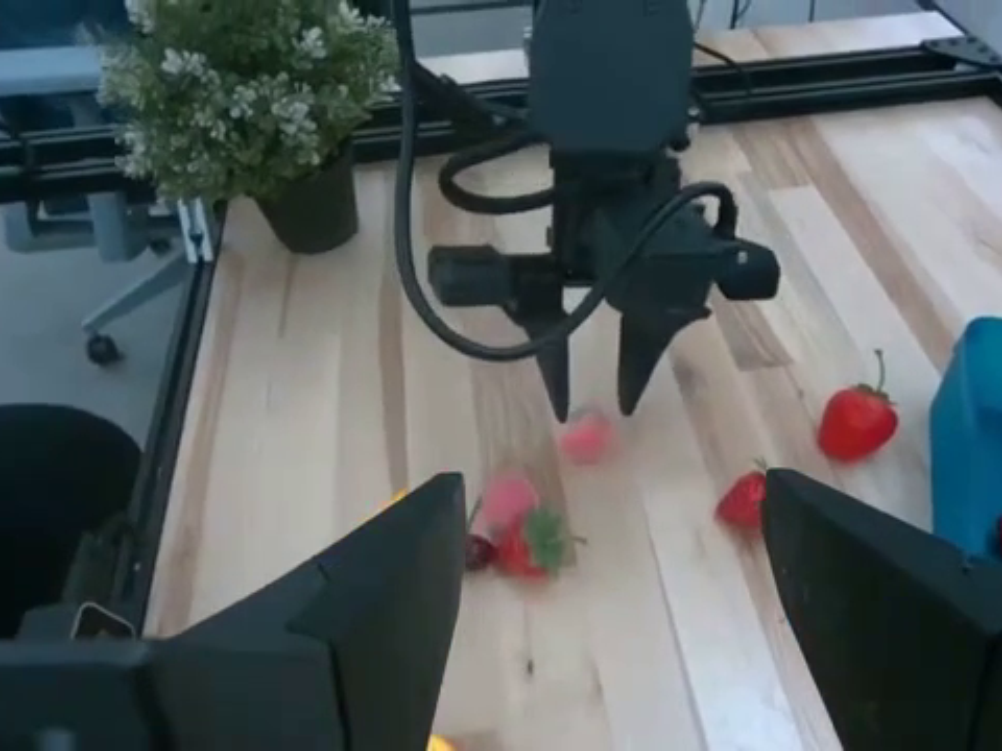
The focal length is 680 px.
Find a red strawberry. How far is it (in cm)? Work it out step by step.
Position in the image: (856, 428)
Opposite edges: (840, 391), (888, 437)
Span in the image = √((888 - 840)² + (437 - 391)²) = 66 px
Physical span ≈ 3.8 cm
Distance = focal length · physical span / span in the image = 680 · 3.8 / 66 = 39.2 cm
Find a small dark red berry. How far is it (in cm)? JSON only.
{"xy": [481, 551], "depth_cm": 35.8}
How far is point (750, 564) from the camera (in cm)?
37.0
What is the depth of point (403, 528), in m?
0.083
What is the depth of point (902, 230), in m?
0.541
